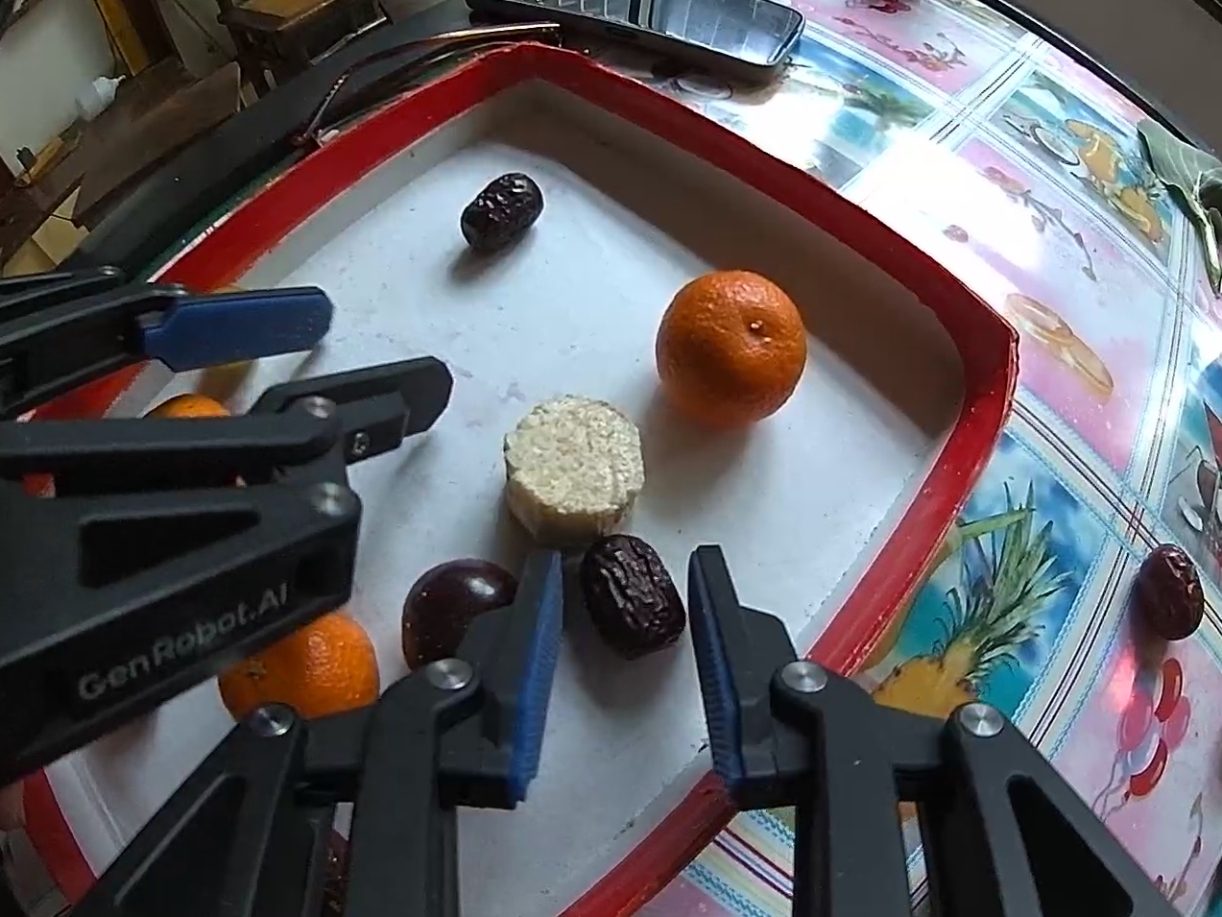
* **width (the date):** 1.9 cm
